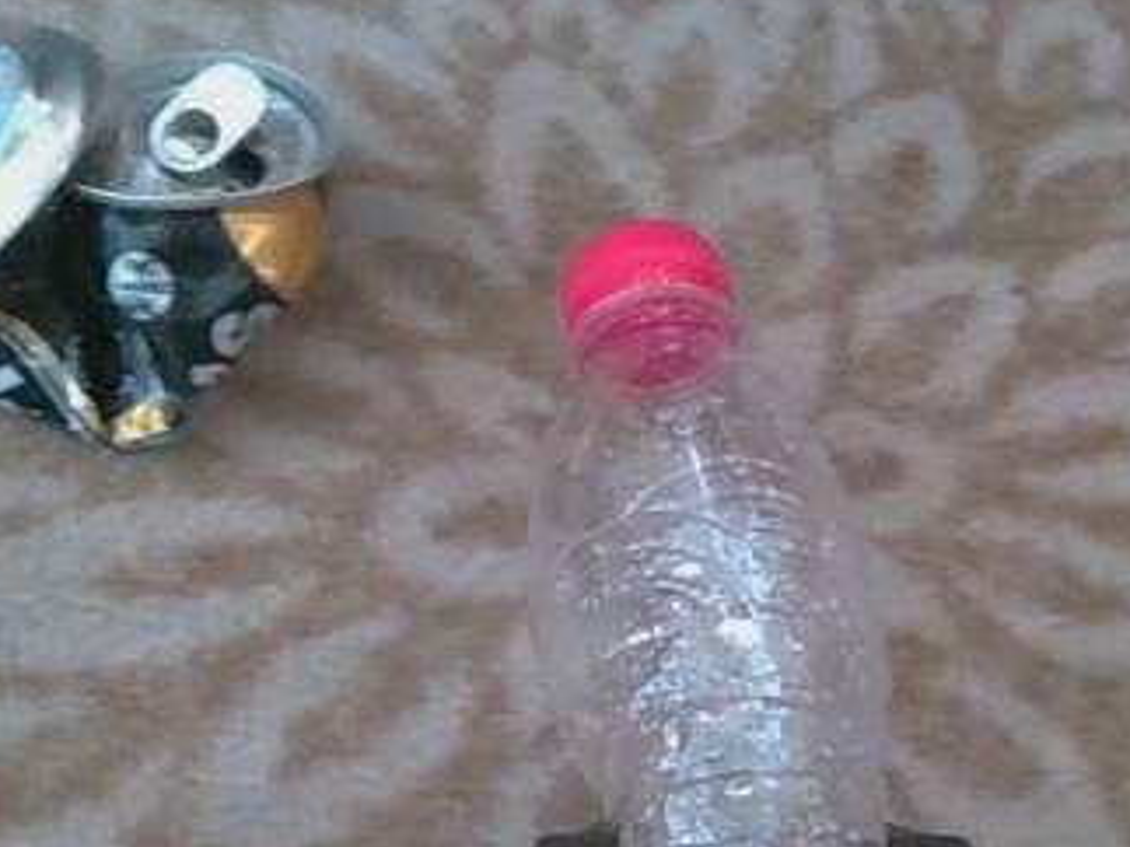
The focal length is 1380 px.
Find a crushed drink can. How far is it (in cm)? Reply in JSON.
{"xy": [103, 225], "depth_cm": 24.7}
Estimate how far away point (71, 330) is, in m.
0.26
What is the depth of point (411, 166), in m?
0.32
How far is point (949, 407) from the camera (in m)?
0.31
